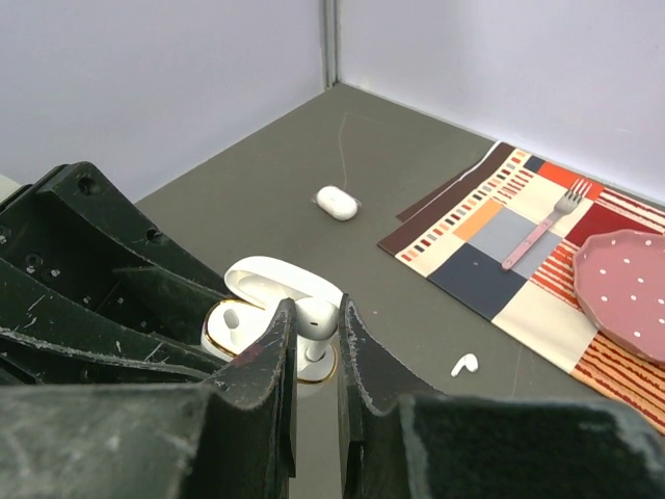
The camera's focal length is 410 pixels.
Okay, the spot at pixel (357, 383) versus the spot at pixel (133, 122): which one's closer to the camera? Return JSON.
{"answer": "spot at pixel (357, 383)"}

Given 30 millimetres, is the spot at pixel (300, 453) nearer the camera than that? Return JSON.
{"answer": false}

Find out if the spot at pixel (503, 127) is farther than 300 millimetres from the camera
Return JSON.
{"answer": true}

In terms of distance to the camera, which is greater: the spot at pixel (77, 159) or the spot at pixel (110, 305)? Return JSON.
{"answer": "spot at pixel (77, 159)"}

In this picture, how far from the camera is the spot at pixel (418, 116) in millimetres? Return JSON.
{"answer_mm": 772}

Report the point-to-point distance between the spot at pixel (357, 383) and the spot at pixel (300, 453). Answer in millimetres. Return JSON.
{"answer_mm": 25}

